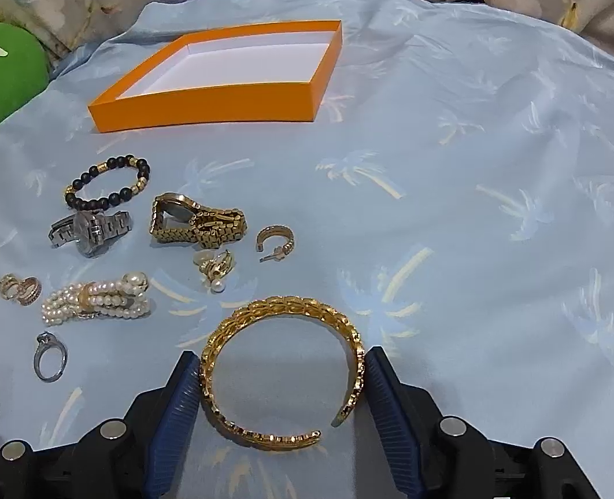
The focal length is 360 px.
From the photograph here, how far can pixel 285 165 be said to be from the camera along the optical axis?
21.3 cm

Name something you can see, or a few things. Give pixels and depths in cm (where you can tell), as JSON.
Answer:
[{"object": "stone", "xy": [50, 357], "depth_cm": 13.0}, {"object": "gold cuff bangle", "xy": [282, 373]}, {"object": "bedsheet", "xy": [483, 205], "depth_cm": 17.7}]

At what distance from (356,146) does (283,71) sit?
0.158 meters

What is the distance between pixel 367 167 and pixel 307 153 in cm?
4.0

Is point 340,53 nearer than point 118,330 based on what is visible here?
No

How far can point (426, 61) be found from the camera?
0.312m

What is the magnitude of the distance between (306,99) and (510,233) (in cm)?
15.8

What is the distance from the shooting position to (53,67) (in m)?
0.500

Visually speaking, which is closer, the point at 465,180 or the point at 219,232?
the point at 219,232

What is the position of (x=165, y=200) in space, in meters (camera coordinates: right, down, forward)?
(-0.071, -0.025, 0.170)

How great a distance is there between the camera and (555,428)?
97 mm

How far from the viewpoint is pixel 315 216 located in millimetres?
180

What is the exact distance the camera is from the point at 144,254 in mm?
171

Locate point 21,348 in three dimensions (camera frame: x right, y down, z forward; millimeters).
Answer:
(-144, 48, 133)

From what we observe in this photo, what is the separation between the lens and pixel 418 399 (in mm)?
86

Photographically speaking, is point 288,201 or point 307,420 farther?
point 288,201

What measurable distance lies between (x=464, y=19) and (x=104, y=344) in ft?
1.685

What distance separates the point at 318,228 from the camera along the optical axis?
6.85 inches
